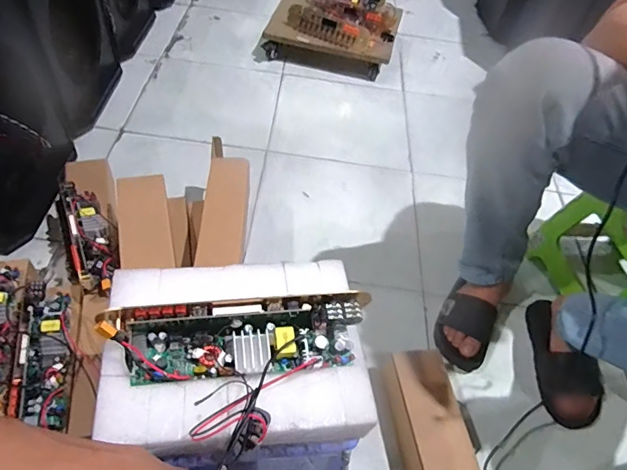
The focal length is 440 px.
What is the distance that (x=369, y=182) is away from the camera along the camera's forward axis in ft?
3.81

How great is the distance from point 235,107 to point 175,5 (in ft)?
1.92

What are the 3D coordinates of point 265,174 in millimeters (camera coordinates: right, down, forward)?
(-122, -147, 1102)

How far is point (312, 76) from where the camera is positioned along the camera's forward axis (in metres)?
1.45

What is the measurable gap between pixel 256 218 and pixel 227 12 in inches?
39.43

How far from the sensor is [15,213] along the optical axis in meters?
0.93

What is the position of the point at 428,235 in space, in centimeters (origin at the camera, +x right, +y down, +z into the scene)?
(27.1, 0.7, 106.8)

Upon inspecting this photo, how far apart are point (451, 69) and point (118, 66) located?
1084 mm

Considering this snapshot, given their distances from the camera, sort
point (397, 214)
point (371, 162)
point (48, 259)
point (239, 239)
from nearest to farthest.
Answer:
1. point (239, 239)
2. point (48, 259)
3. point (397, 214)
4. point (371, 162)

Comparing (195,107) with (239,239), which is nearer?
(239,239)

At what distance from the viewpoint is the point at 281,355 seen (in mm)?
456

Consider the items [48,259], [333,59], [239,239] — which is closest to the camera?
[239,239]

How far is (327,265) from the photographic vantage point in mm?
561

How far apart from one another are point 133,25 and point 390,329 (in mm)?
1242

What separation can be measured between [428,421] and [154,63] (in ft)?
4.15

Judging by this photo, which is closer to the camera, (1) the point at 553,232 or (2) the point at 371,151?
(1) the point at 553,232

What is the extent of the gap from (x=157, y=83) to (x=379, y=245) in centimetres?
82.9

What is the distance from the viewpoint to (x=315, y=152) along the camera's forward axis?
1.22m

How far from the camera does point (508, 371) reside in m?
0.85

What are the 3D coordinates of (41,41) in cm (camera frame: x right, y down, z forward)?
(-58.6, -41.3, 93.8)

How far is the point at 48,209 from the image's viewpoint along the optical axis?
94.4 cm

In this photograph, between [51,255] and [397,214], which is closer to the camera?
[51,255]

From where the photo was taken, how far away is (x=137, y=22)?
4.705 feet
